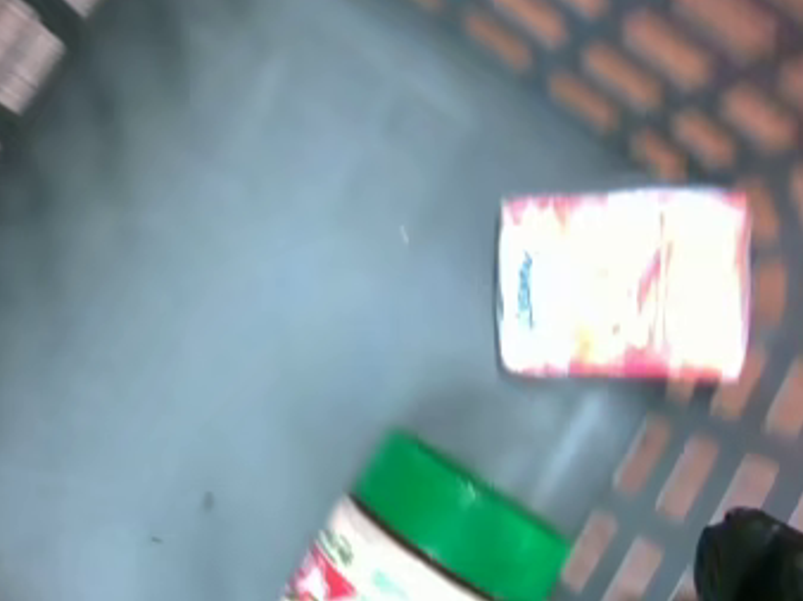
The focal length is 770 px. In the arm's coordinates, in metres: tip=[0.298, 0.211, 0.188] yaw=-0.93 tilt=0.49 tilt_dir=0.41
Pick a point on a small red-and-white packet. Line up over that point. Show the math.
Small red-and-white packet: at (623, 262)
Where the gripper would land: (277, 384)
Gap right in the image ≈ 0.104 m
Gap up in the image ≈ 0.042 m
Image right, in the arm's axes = (cos(yaw), sin(yaw)) = (cos(-0.93), sin(-0.93)) = (0.598, -0.802)
Image up, in the arm's axes = (-sin(yaw), cos(yaw)) = (0.802, 0.598)
Move = gap right × image right + gap up × image up = 0.104 × (0.598, -0.802) + 0.042 × (0.802, 0.598) = (0.096, -0.058) m
New position = tip + move = (0.298, 0.211) + (0.096, -0.058) = (0.394, 0.153) m
Distance to move = √(0.096² + (-0.058)²) = 0.112 m
Lined up before the move (within 0.02 m)? 0.112 ≥ 0.02, so no
